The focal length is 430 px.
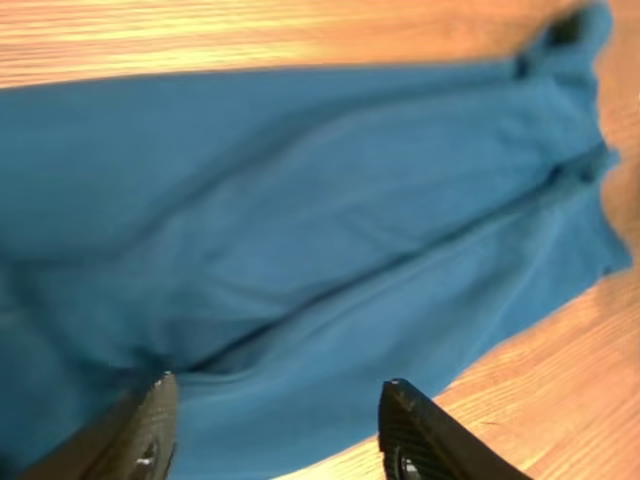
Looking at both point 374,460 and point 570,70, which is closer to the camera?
point 374,460

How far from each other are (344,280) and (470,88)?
0.197 meters

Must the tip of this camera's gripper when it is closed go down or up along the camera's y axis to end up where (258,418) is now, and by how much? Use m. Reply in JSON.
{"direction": "down", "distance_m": 0.081}

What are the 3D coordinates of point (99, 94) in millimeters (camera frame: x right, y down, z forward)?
(-127, -84, 238)

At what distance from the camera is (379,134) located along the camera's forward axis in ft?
1.071

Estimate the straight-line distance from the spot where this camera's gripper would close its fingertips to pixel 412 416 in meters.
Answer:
0.032

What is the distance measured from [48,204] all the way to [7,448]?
13.0cm

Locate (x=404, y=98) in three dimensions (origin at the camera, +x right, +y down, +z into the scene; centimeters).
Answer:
(6.4, -10.9, 33.8)

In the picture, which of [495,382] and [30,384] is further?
[495,382]

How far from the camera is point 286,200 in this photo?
28.9 cm

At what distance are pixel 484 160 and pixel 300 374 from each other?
0.232 metres

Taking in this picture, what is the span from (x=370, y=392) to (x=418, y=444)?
0.253 metres

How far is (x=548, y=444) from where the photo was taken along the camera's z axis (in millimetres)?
398

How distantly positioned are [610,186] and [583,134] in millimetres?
61

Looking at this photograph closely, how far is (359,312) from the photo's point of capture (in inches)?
12.32

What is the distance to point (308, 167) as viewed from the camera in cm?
29.8

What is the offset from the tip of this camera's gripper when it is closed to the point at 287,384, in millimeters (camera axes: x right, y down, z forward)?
(-12, 62, 191)

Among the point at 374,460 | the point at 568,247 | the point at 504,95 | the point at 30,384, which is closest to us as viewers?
the point at 30,384

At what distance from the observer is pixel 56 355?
0.732ft

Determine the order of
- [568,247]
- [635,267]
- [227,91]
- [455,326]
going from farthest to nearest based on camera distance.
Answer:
[635,267] > [568,247] > [455,326] > [227,91]

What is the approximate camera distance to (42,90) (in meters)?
0.224

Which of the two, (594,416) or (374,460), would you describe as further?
(594,416)

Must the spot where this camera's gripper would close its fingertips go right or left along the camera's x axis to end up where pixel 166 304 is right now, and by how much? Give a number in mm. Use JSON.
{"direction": "left", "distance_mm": 82}

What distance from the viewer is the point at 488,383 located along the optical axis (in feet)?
1.206

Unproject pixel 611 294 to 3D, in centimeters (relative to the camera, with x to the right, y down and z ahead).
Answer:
(28.3, 5.3, 44.6)

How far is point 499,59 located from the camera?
1.271 feet

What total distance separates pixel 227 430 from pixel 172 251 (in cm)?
11.7
